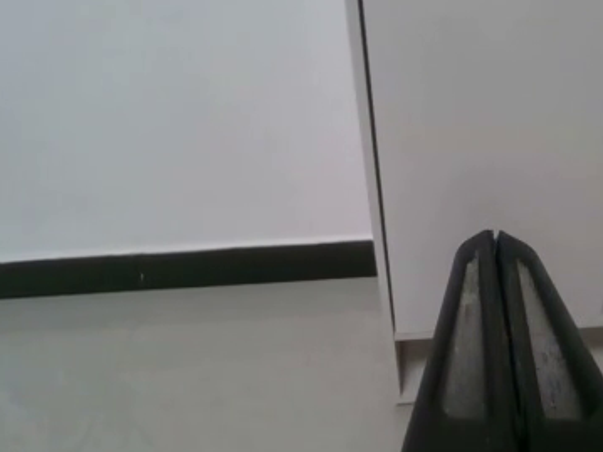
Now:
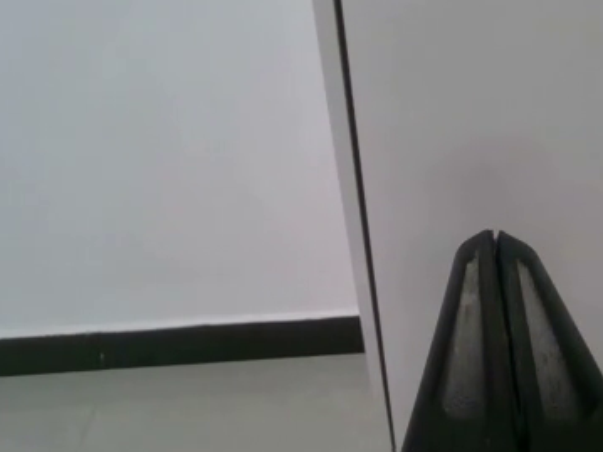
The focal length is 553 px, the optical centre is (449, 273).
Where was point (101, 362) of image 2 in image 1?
[142, 282]
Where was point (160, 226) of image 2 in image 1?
[199, 155]
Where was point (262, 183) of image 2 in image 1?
[285, 117]
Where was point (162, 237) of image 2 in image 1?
[200, 165]
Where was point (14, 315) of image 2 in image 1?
[71, 237]
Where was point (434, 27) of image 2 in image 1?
out of view
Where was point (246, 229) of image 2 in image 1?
[270, 158]
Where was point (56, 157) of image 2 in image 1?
[117, 92]
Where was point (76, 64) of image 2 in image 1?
[139, 12]
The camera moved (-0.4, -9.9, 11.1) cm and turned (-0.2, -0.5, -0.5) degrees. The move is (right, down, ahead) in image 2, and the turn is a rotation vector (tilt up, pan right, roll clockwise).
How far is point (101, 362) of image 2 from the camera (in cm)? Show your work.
Same point in image 1: (142, 282)
Lens distortion: small
Corrected for the turn = (142, 282) rotated by (0.2, 0.5, 0.5) degrees = (148, 277)
Disparity in y = 277 - 362 = -85 px
Pixels from centre = 277 - 273 = 4 px
Depth = (focal length · move down - pixels from centre · move ahead) / disparity = (553 · (-9.9) - 4 · 11.1) / (-85) = (-5474.7 - 44.4) / (-85) = -5519.1 / (-85) = 64.9 cm
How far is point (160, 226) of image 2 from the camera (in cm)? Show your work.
Same point in image 1: (199, 155)
Lens distortion: small
Corrected for the turn = (199, 155) rotated by (0.2, 0.5, 0.5) degrees = (206, 151)
Disparity in y = 151 - 226 = -75 px
Pixels from centre = 151 - 273 = -122 px
Depth = (focal length · move down - pixels from centre · move ahead) / disparity = (553 · (-9.9) - (-122) · 11.1) / (-75) = (-5474.7 - (-1354.2)) / (-75) = -4120.5 / (-75) = 54.9 cm
